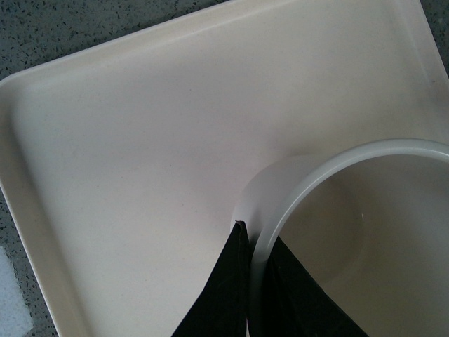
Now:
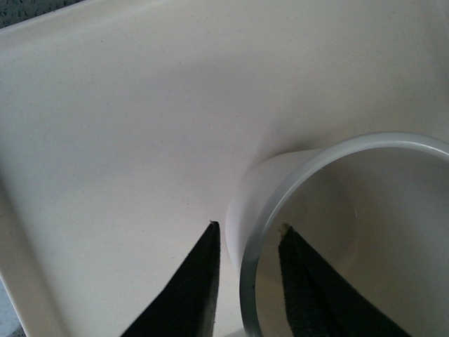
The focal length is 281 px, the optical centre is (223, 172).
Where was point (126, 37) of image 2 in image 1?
[145, 69]
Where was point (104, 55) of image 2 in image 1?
[127, 83]
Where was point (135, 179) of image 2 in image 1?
[150, 189]
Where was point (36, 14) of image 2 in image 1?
[71, 50]
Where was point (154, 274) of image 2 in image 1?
[166, 273]
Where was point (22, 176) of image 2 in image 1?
[54, 186]
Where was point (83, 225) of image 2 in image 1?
[104, 229]
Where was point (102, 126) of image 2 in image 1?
[123, 144]
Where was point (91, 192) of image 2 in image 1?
[112, 201]
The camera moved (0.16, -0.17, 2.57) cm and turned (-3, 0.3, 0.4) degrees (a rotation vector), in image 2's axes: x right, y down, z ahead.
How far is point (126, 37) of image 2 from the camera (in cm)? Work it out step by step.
In image 1: (145, 69)
Lens distortion: small
Without the rotation = (145, 69) rotated by (3, -0.3, -0.4) degrees = (141, 52)
Parallax in x = 141 - 126 = 15 px
Pixels from centre = 141 - 223 = -82 px
Depth = (focal length * move right - pixels from centre * move ahead) / parallax = (281 * 0.16 - (-82) * 2.57) / 15 = (44.96 - (-210.74)) / 15 = 255.7 / 15 = 17.0 cm
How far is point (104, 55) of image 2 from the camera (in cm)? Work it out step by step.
In image 1: (127, 83)
Lens distortion: small
Without the rotation = (127, 83) rotated by (3, -0.3, -0.4) degrees = (123, 67)
Parallax in x = 123 - 104 = 19 px
Pixels from centre = 123 - 223 = -100 px
Depth = (focal length * move right - pixels from centre * move ahead) / parallax = (281 * 0.16 - (-100) * 2.57) / 19 = (44.96 - (-257)) / 19 = 301.96 / 19 = 15.9 cm
